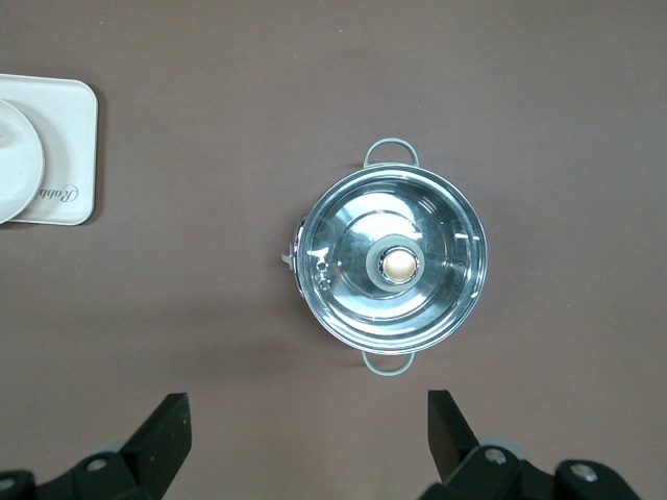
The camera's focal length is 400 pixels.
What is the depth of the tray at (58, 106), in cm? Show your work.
True span ≈ 22.2 cm
Opposite edges: (48, 78), (48, 223)
Span in the image = 223 - 78 = 145 px
Distance = focal length * true span / span in the image = 400 * 22.2 / 145 = 61.2 cm
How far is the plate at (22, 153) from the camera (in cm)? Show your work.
True span ≈ 14.8 cm
Opposite edges: (22, 114), (22, 210)
Span in the image = 210 - 114 = 96 px
Distance = focal length * true span / span in the image = 400 * 14.8 / 96 = 61.7 cm
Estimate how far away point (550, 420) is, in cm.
67.0
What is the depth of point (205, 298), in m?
0.643
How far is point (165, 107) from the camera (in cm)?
62.3
